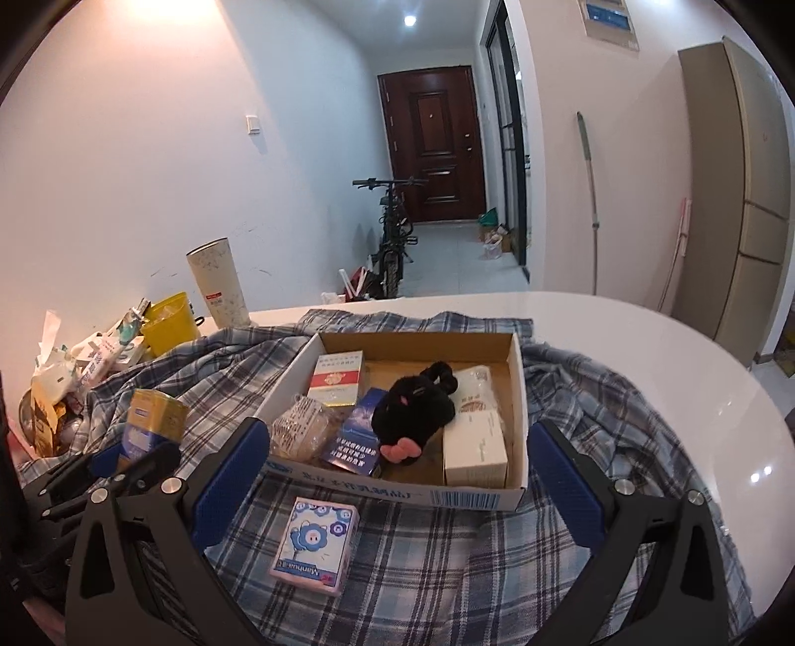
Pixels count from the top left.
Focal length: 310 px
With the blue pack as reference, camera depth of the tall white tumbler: farther.
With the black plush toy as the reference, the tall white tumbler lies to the left in the picture.
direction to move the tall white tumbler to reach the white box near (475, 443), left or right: right
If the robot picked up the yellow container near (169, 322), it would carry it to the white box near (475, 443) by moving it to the right in the frame.
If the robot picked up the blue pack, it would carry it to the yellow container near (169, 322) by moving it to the left in the frame.
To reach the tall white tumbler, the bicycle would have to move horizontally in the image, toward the left.
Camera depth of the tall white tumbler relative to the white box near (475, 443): farther.
